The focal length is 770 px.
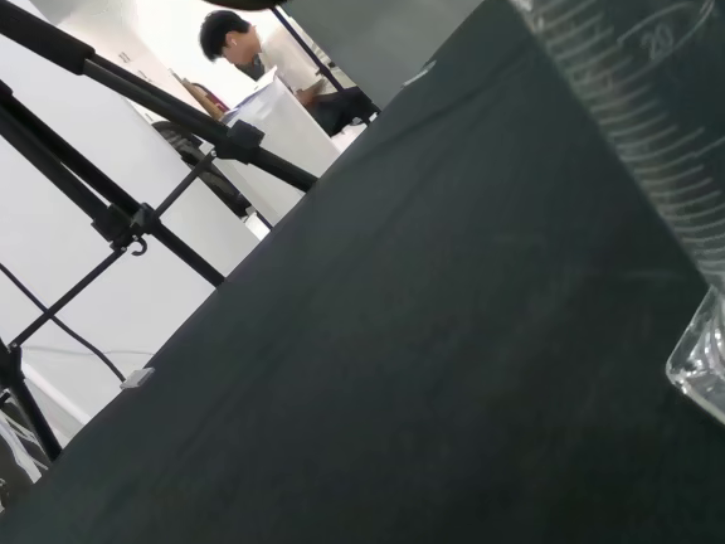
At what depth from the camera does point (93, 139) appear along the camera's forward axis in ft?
7.917

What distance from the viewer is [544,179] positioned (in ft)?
1.102

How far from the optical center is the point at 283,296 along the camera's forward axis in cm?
49.3

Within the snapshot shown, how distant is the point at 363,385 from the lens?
30.2cm

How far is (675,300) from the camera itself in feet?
0.671

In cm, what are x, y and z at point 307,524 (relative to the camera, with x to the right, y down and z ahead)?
(-1.8, 8.2, 25.0)

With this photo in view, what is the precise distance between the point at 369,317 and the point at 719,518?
0.727 feet

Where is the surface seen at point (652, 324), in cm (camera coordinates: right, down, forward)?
(7.7, 1.4, 20.3)

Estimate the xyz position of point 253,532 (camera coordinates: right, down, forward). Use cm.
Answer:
(-3.8, 9.2, 27.2)

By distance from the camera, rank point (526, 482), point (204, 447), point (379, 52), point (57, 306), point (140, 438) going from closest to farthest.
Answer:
point (526, 482) → point (204, 447) → point (140, 438) → point (57, 306) → point (379, 52)

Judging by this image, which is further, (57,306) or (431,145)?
(57,306)

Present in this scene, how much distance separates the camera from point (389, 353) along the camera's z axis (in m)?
0.307

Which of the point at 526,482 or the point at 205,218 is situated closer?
the point at 526,482

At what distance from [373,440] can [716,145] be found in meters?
0.162

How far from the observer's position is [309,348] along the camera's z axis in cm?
38.1

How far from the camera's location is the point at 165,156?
101.83 inches

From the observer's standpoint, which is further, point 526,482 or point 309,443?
point 309,443

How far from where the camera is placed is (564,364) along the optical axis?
21.7 cm

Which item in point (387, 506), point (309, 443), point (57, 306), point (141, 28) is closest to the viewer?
point (387, 506)

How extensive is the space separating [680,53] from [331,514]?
17.4 centimetres

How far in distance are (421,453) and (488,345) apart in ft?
0.149

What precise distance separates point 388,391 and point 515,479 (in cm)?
9.4

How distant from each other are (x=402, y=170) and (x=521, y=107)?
0.110m
